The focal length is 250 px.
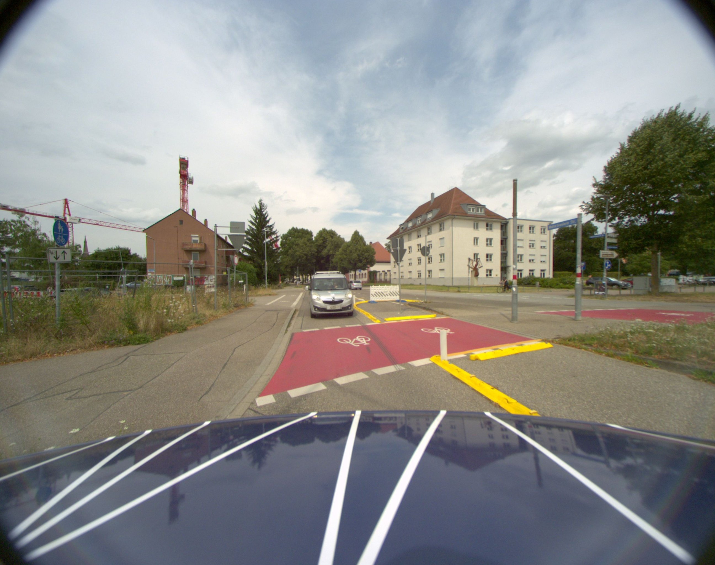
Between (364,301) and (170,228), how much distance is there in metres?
38.3

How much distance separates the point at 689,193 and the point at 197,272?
2093 inches

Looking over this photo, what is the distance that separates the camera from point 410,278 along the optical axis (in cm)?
5446

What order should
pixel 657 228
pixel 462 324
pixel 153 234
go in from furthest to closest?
pixel 153 234, pixel 657 228, pixel 462 324

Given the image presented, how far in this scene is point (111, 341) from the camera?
5.65 metres

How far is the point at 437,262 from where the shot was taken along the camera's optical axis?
148ft

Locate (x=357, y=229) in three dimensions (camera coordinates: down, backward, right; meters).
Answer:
(-11.29, -50.45, -0.30)

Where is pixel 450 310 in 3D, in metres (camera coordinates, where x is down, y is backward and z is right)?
(1.10, -10.85, 3.95)

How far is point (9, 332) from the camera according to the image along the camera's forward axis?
5035 mm

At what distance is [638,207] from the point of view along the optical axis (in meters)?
17.6

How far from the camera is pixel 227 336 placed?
718 cm

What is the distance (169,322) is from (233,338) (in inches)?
87.6

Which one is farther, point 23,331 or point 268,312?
point 268,312

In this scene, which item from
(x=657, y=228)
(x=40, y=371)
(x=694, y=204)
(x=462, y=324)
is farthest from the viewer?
(x=657, y=228)

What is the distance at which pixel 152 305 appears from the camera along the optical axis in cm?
711

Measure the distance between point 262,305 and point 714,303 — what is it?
2546cm

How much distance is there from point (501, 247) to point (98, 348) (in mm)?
50356

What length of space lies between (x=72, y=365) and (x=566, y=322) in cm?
1291

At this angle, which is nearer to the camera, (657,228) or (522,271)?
(657,228)

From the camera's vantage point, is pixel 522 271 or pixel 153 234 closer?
pixel 153 234

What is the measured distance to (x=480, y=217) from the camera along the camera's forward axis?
139ft

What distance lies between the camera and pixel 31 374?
4.36 meters

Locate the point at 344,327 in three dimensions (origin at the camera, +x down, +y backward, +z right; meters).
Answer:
(1.44, -8.52, -0.47)
